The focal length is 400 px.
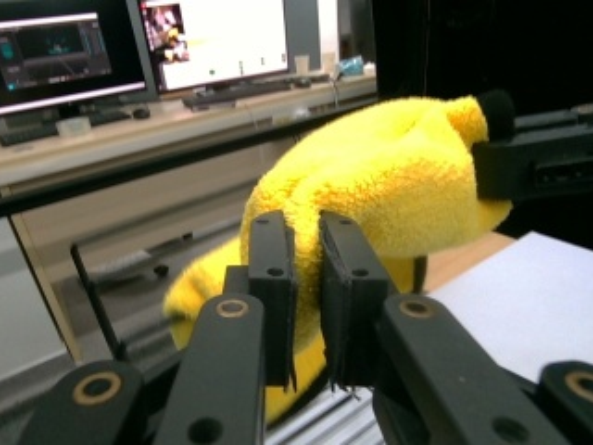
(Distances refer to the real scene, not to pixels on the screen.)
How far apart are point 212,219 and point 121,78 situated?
26.30 inches

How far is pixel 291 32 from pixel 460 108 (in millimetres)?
1996

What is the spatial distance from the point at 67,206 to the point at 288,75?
3.764 ft

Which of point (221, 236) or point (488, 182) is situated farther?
point (221, 236)

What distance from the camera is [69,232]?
1.238m

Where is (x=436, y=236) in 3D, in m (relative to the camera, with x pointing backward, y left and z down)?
(-0.139, -0.046, 0.005)

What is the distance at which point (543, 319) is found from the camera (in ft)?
1.703

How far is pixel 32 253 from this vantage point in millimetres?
1168

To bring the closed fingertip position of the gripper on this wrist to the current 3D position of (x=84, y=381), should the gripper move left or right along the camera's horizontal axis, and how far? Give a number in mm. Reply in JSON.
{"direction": "left", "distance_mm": 29}

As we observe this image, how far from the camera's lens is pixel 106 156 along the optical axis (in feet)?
3.870

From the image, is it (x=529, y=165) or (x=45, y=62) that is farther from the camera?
(x=45, y=62)

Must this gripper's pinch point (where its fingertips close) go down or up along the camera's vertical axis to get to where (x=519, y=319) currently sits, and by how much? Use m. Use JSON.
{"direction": "down", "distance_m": 0.113}

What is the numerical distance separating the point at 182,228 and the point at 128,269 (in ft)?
1.429

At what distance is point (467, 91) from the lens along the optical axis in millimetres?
1524

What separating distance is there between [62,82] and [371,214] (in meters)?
1.657

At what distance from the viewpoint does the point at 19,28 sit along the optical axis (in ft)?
4.246

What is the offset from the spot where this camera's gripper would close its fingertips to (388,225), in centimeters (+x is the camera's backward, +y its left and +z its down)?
(-0.7, -2.8, -0.7)

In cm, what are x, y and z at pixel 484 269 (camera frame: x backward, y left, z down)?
(-62.4, -27.7, 7.0)

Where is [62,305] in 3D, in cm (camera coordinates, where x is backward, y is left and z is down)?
(-131.9, 81.2, 28.6)

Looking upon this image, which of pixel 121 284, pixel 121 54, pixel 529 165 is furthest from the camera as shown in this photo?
pixel 121 284

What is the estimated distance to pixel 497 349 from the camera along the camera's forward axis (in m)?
0.480

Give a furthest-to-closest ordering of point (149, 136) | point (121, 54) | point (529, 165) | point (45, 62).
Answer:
1. point (121, 54)
2. point (45, 62)
3. point (149, 136)
4. point (529, 165)

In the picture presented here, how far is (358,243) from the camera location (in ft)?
0.299

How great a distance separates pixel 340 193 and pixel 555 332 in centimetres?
50.3

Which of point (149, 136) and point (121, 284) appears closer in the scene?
point (149, 136)

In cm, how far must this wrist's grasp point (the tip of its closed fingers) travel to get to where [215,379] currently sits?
6.3

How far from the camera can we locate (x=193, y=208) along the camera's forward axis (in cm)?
147.8
